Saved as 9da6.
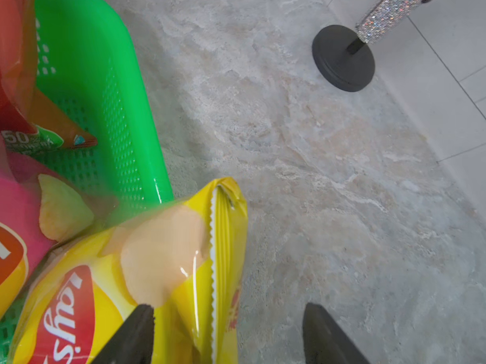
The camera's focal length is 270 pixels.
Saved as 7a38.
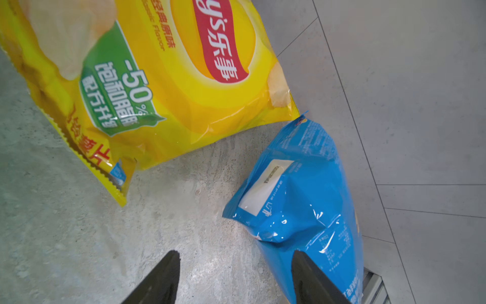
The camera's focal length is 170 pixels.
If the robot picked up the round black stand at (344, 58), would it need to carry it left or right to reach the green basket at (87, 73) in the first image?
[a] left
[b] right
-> a
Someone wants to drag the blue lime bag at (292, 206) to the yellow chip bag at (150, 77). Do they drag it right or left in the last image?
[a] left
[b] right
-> a
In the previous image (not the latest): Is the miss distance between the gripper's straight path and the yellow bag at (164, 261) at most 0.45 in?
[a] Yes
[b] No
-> b
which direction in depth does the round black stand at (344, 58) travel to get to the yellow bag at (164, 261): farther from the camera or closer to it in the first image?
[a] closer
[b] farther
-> a
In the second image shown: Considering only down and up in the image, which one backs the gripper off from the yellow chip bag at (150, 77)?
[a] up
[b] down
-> b
